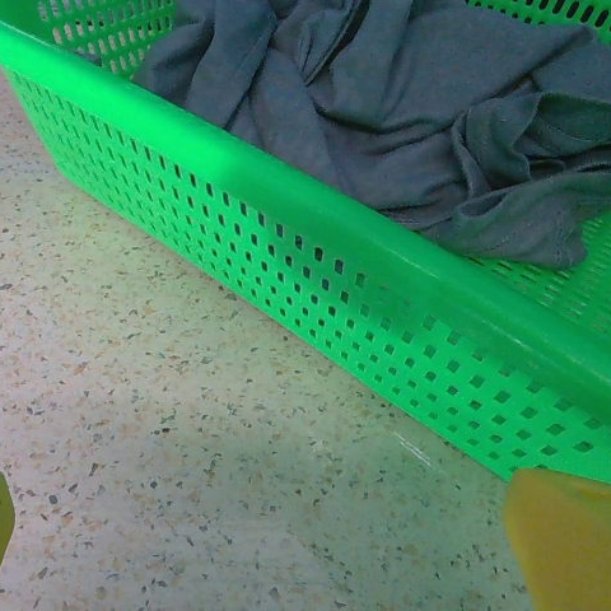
Could you tell me how far to the left or right the fabric at pixel (491, 130) is from the fingers?
Answer: Right 4.2 inches.
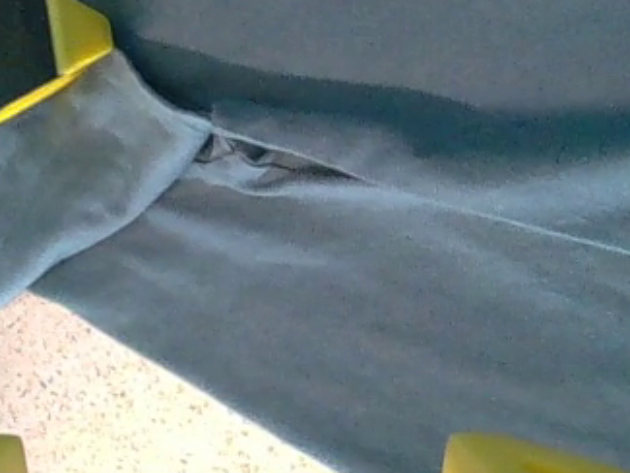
Could you tell me how far to the left or right the fabric at pixel (504, 63) is from the fingers?
Answer: Right 3.4 inches.
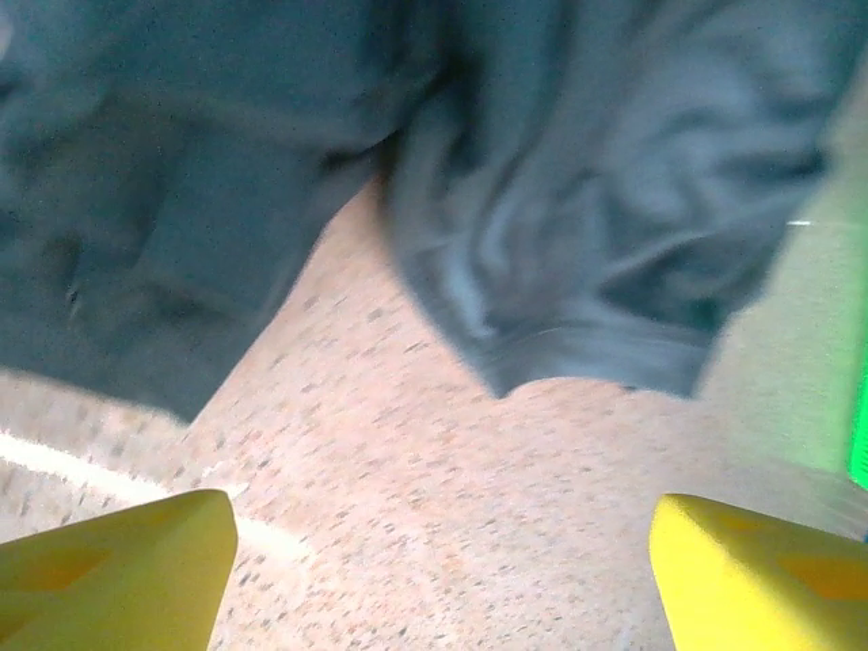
Could you tell me how far to the left or right the fabric at pixel (604, 163) is from the fingers?
Answer: Right 3.0 inches.
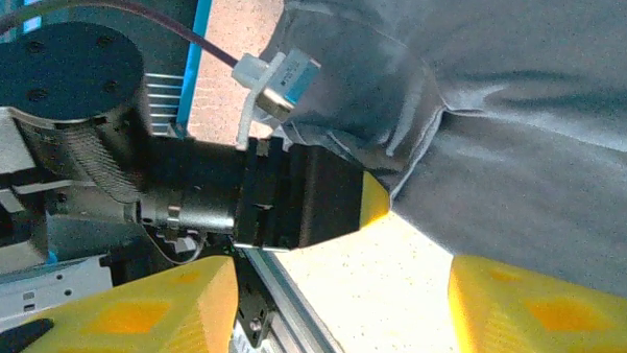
Could you tell me how far to the left or right the fabric at pixel (483, 24) is from the fingers?
Answer: Right 3.6 inches.
